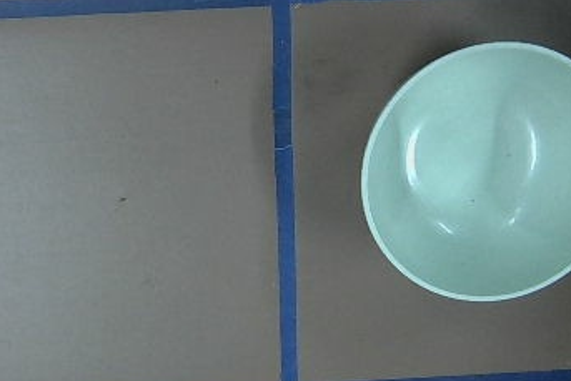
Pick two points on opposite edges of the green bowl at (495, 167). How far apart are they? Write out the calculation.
True span ~ 13.3 cm
Edge pixels: (493, 44), (493, 300)
Span in pixels = 300 - 44 = 256 px
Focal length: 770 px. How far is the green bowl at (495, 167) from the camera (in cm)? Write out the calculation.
Distance from the camera = focal length * true span / span in pixels = 770 * 13.3 / 256 = 40.0 cm
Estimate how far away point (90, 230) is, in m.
0.45
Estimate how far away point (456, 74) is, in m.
0.42
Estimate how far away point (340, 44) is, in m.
0.42
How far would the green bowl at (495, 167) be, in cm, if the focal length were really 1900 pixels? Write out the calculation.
Distance from the camera = focal length * true span / span in pixels = 1900 * 13.3 / 256 = 98.7 cm
